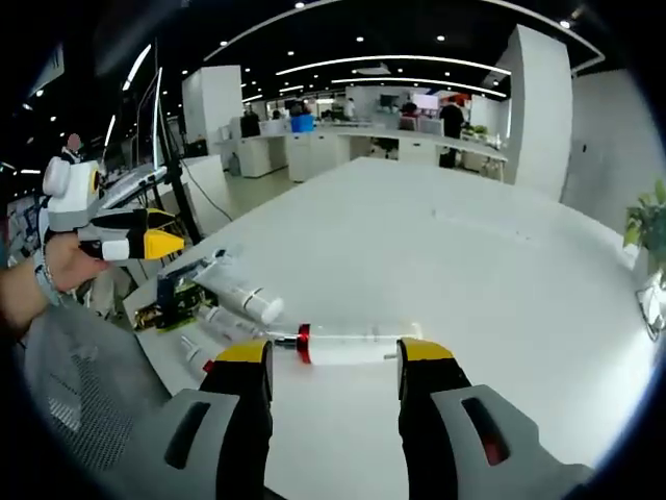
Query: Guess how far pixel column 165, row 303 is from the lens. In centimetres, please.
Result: 28.0 centimetres, roughly.
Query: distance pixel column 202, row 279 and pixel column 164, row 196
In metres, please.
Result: Roughly 1.589 metres.
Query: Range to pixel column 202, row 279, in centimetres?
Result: About 32.4 centimetres from the camera.
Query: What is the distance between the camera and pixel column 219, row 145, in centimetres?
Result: Roughly 335.4 centimetres from the viewpoint.
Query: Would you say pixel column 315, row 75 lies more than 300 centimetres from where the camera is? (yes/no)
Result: Yes
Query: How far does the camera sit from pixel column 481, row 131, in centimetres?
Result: The depth is 339.9 centimetres.
